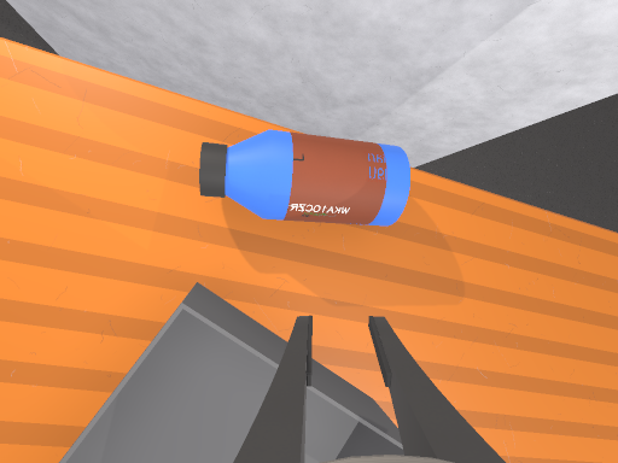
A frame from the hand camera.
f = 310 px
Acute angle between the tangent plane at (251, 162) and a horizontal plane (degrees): 30 degrees
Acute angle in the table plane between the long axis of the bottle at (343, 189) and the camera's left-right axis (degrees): 3 degrees
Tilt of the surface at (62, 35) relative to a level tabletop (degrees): 90 degrees
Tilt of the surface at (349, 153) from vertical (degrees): 62 degrees
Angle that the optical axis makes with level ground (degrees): 76 degrees
